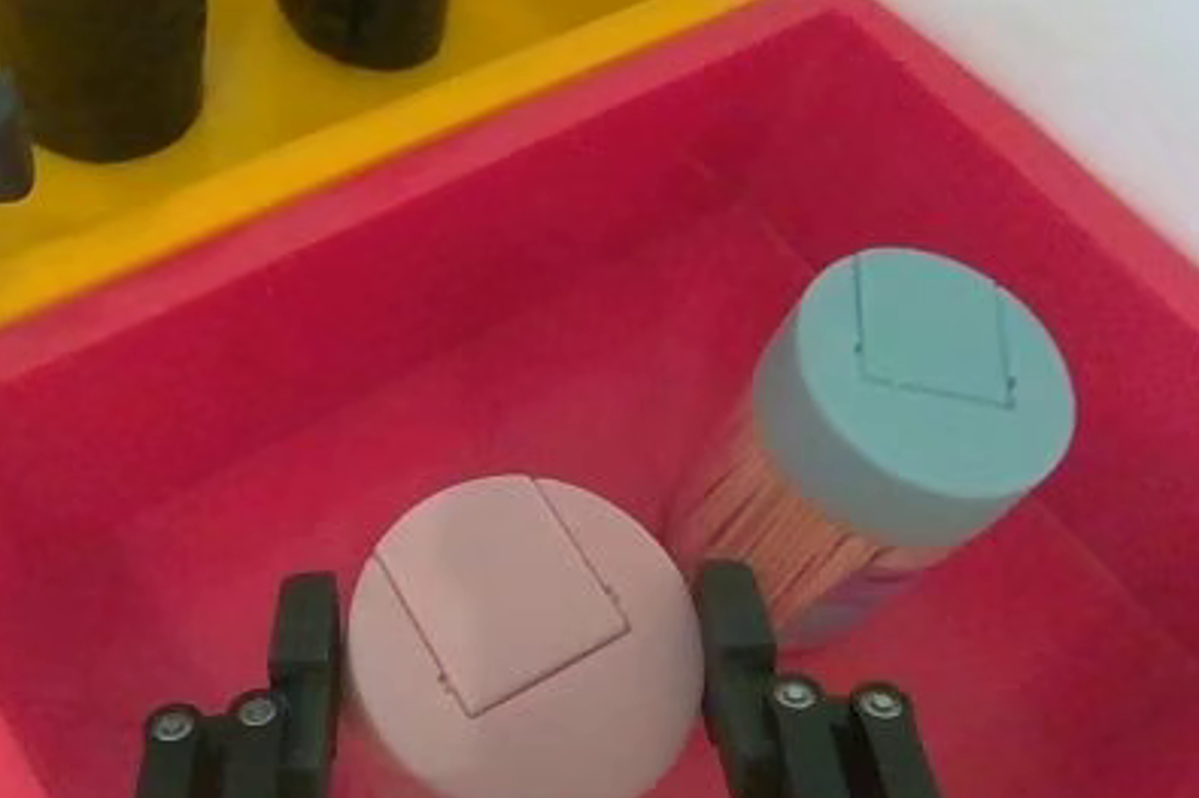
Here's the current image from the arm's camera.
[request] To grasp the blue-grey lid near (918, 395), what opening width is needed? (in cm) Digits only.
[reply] 5
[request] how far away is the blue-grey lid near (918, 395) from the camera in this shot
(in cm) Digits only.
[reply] 19
